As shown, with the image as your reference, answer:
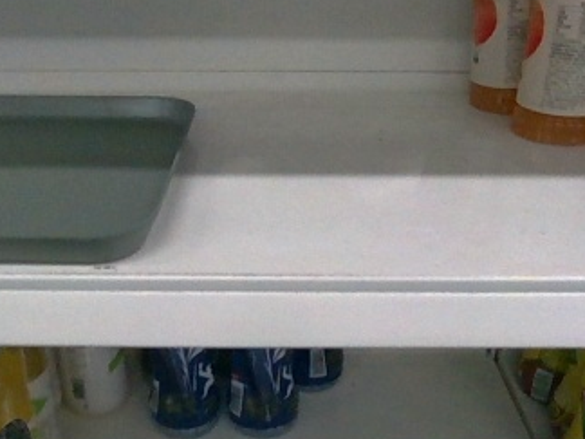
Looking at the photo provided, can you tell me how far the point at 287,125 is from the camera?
59.8cm

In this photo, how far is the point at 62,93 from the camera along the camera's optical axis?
2.215ft

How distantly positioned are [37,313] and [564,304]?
26.8 cm

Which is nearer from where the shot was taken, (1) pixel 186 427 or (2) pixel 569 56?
(2) pixel 569 56

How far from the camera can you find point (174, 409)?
0.669 meters

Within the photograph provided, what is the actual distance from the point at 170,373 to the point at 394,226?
1.031ft

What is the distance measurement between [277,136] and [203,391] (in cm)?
25.4

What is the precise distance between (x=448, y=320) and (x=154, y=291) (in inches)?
5.95

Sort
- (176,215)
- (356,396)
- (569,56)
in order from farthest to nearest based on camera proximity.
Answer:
(356,396), (569,56), (176,215)

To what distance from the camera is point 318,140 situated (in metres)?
0.567

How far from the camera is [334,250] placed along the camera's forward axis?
40.1 centimetres

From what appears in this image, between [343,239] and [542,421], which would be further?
[542,421]

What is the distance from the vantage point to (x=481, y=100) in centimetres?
63.5

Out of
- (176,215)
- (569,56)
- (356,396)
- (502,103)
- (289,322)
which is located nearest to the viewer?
(289,322)

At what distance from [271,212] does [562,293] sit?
0.564 feet

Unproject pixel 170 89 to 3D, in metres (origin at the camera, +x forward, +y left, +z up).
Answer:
(0.684, 0.114, 0.121)

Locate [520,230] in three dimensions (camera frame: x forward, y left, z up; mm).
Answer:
(431, -134, -7)

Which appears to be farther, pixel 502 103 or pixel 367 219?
pixel 502 103

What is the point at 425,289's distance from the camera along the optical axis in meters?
0.376

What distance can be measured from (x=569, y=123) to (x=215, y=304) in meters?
0.327

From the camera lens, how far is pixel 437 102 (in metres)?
0.660

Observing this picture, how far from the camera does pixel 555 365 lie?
715 mm

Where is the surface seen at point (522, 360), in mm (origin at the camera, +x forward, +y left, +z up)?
(745, -236, -145)
